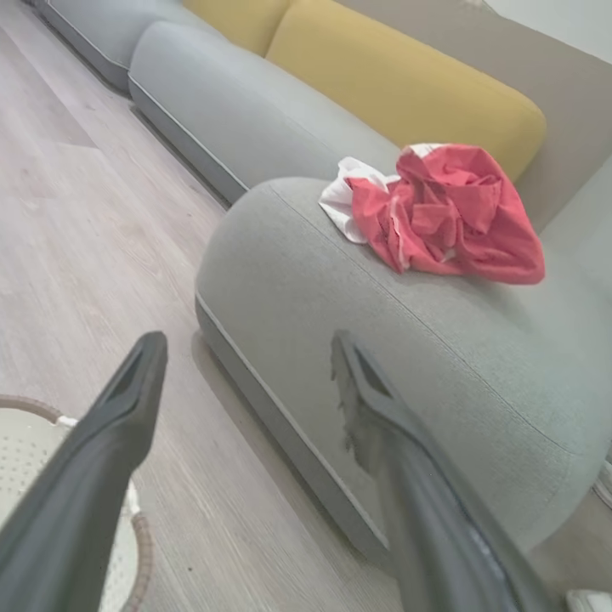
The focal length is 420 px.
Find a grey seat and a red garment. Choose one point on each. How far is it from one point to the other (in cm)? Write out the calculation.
Grey seat: at (504, 358), depth ≈ 45.4 cm
Red garment: at (444, 226), depth ≈ 52.3 cm
Gap in the image plane ≈ 16.1 cm
Depth gap = 52.3 - 45.4 = 6.9 cm
Total distance = √(gap in the image plane² + depth gap²) = √(16.1² + 6.9²) = 17.5 cm
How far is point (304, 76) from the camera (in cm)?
184.1
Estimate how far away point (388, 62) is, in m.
1.578
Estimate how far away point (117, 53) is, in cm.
167.9
